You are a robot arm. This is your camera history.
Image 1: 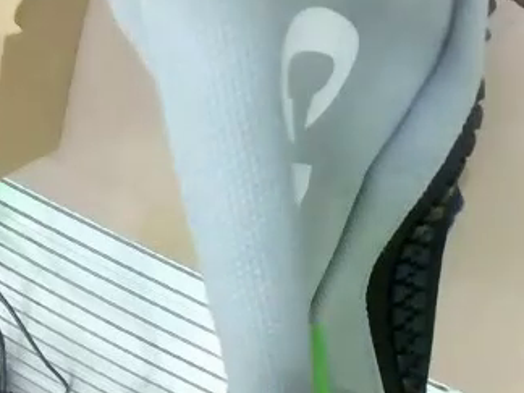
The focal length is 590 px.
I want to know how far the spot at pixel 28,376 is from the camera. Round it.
Around 75 cm.

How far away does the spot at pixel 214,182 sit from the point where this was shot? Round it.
Around 8 cm.

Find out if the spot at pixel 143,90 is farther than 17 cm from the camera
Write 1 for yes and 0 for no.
1

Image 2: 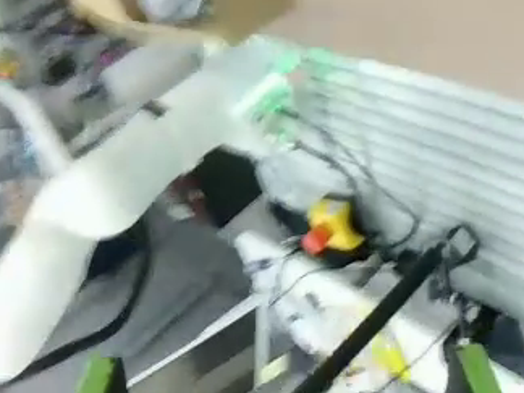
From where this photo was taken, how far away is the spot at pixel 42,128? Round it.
Around 233 cm.

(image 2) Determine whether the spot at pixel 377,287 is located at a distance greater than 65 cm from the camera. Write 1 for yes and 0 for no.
1

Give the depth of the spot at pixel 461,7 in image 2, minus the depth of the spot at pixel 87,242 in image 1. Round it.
-24 cm.

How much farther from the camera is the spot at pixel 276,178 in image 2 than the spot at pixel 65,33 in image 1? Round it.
76 cm.

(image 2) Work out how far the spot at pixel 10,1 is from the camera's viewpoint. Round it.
Around 203 cm.

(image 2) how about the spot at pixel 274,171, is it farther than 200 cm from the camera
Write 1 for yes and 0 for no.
0

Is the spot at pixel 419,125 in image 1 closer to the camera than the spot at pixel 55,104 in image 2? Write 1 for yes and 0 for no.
1

